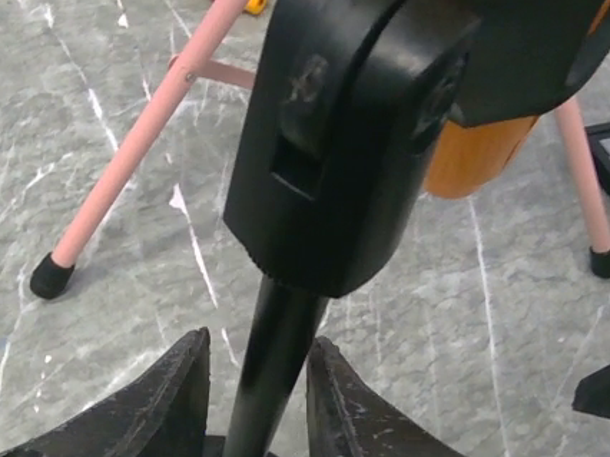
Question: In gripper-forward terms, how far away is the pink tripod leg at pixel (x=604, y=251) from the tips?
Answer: 19.6 cm ahead.

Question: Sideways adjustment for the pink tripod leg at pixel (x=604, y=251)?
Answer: 22.1 cm right, more or less.

